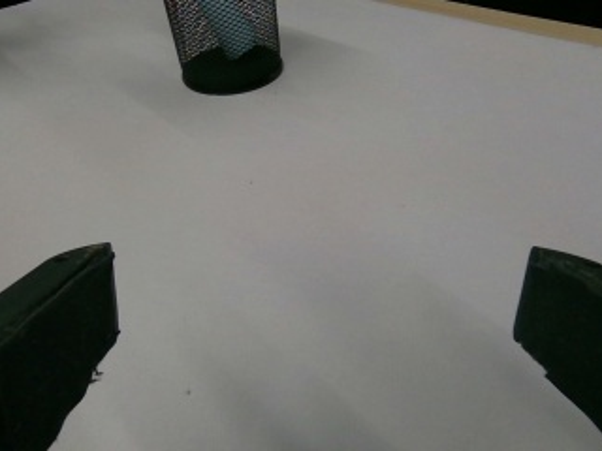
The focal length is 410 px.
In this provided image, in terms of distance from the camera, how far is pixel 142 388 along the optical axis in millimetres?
152

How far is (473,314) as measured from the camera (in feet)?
0.56

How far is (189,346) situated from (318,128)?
16.5 centimetres

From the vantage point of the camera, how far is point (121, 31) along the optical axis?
1.377 feet

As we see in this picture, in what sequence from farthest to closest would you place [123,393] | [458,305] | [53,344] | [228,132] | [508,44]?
[508,44], [228,132], [458,305], [123,393], [53,344]

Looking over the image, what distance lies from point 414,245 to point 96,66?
329mm

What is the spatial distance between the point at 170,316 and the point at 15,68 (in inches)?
13.75

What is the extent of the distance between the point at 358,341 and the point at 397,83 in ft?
0.70

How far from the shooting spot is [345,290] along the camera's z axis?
18.0cm

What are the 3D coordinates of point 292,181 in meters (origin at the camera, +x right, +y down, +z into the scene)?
(-0.005, -0.025, 0.233)

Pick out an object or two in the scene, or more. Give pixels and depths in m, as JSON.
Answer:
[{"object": "cup", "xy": [228, 42], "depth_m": 0.285}]

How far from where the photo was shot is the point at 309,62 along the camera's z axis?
33.7cm

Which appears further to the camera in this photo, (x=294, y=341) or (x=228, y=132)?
(x=228, y=132)

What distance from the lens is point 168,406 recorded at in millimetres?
147

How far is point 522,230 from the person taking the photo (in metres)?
0.20

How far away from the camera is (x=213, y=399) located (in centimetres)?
14.8

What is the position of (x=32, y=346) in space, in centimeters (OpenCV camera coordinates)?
(-4.0, 1.8, 5.8)

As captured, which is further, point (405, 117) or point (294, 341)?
point (405, 117)
